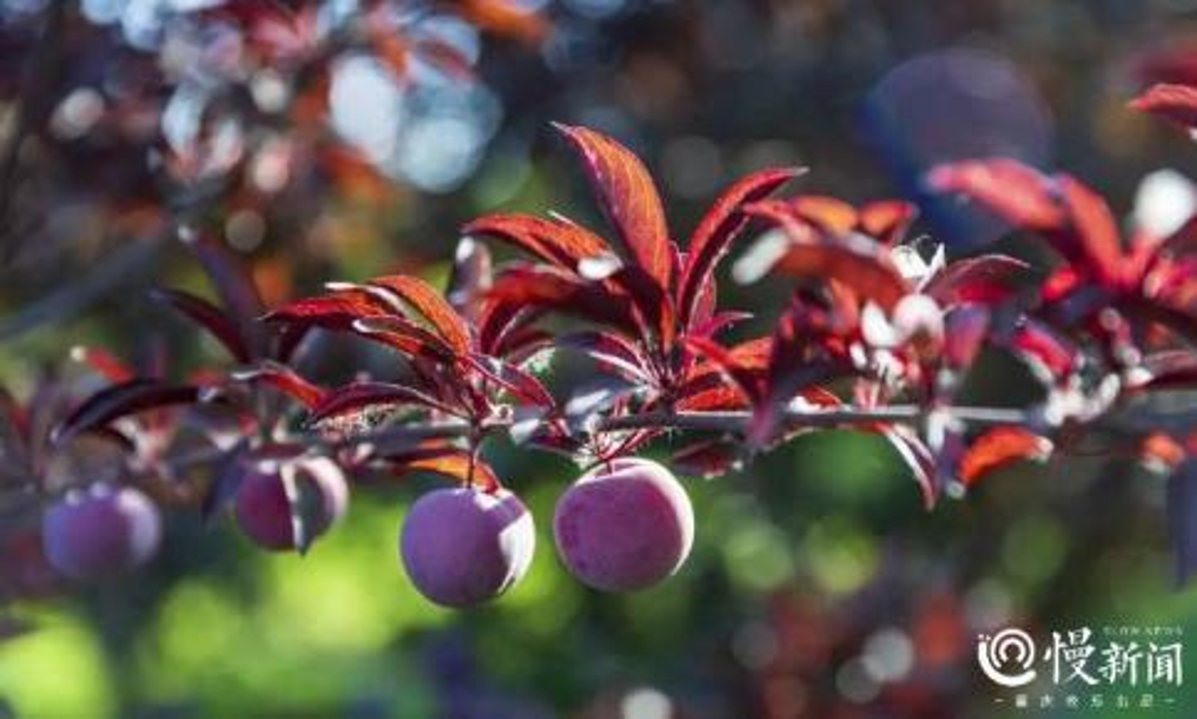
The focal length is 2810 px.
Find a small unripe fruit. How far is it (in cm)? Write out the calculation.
Pixel: (625, 526)
Edge pixels: (558, 551), (687, 499)
Span in pixels = √((687 - 558)² + (551 - 499)²) = 139 px
True span ≈ 2.8 cm
Depth = focal length × true span / span in pixels = 2810 × 2.8 / 139 = 56.6 cm
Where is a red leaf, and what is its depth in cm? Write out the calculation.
Pixel: (628, 199)
Edge pixels: (583, 127), (670, 286)
Span in pixels = √((670 - 583)² + (286 - 127)²) = 181 px
True span ≈ 3.3 cm
Depth = focal length × true span / span in pixels = 2810 × 3.3 / 181 = 51.2 cm
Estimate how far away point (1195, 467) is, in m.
0.49
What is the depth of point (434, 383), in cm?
55.7
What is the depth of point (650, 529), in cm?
55.7
